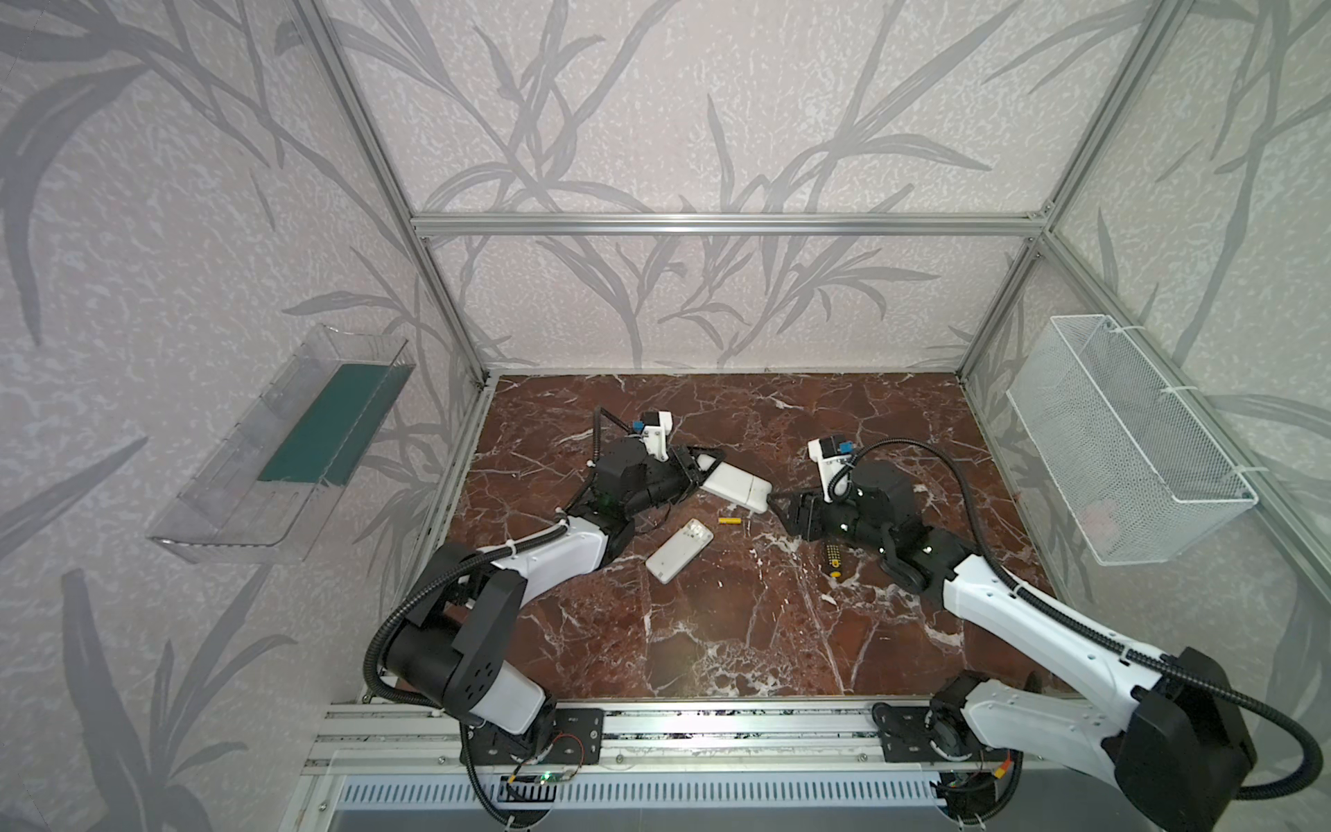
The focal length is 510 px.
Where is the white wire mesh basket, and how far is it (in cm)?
(1135, 470), 65.3 cm
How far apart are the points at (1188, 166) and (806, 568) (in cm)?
82.8
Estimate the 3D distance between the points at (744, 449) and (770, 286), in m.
0.361
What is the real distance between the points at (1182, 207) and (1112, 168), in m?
0.167
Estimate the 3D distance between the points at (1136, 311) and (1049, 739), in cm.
65.8
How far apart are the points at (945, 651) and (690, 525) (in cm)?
47.7
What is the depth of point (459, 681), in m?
0.436
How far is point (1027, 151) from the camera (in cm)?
89.6
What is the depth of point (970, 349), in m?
1.232
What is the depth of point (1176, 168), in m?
0.737
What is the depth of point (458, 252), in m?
1.031
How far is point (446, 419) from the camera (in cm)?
115.5
